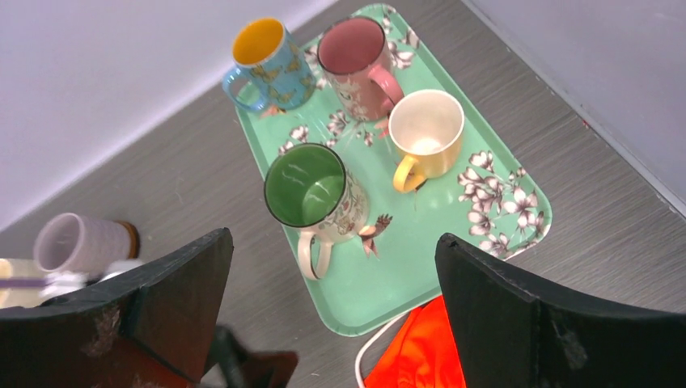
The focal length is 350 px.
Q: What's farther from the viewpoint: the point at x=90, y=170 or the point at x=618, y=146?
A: the point at x=90, y=170
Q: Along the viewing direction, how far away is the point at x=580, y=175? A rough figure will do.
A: 413 mm
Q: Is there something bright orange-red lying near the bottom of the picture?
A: Yes, a bright orange-red item with a white cord beside it is near the bottom.
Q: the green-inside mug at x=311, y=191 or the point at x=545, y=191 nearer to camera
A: the point at x=545, y=191
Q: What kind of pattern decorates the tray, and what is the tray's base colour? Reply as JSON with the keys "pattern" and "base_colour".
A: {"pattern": "flowers", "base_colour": "mint green"}
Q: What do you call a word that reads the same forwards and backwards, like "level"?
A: A palindrome
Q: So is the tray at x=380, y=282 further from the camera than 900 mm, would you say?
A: no
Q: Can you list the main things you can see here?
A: Mugs, a tray, an orange-red item, a white cord, gripper fingers
